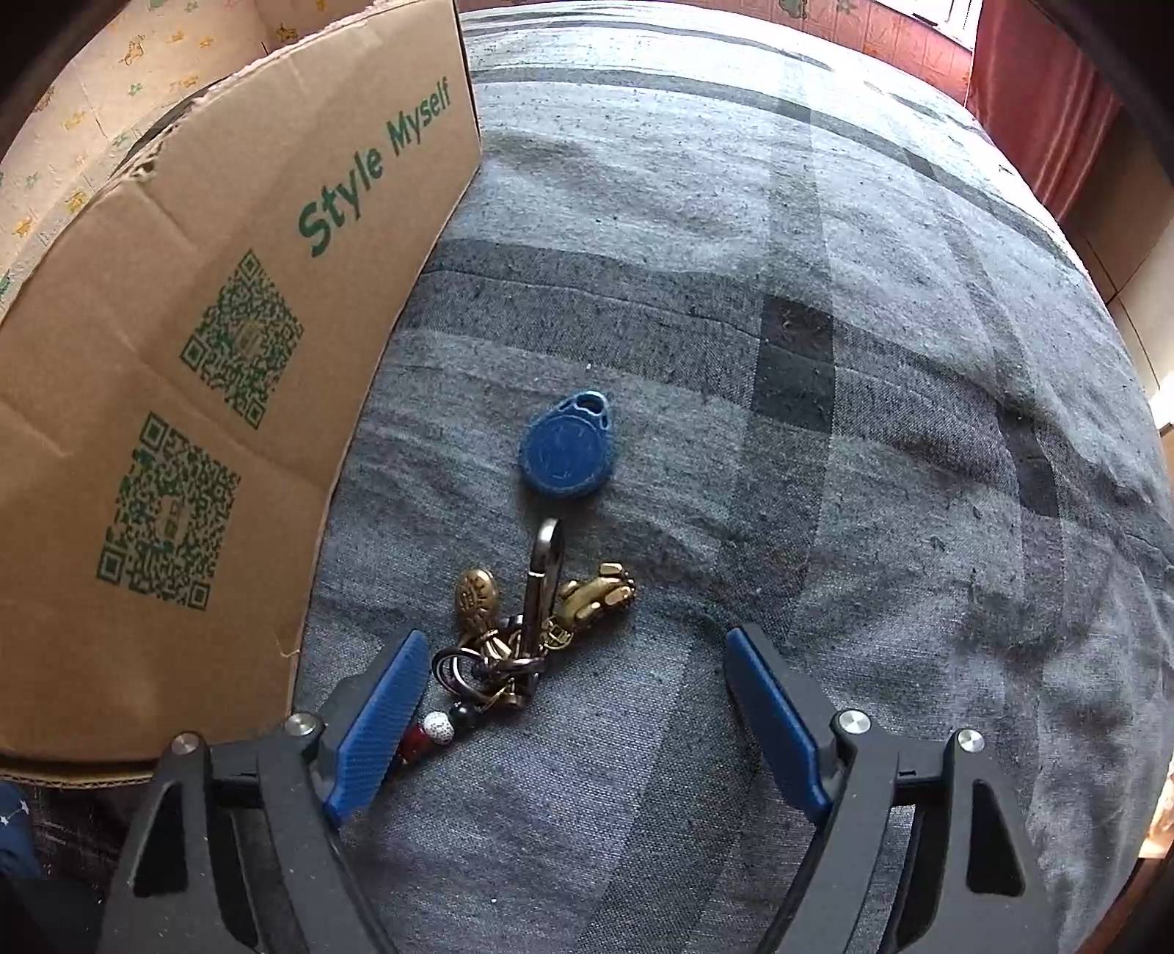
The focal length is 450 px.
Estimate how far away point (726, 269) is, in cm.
14.7
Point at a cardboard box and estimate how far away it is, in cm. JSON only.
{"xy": [221, 331], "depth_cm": 6.9}
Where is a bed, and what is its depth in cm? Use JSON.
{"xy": [844, 514], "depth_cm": 11.3}
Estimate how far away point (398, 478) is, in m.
0.127
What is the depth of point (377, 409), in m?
0.135
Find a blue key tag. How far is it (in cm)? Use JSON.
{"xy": [567, 448], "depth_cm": 12.3}
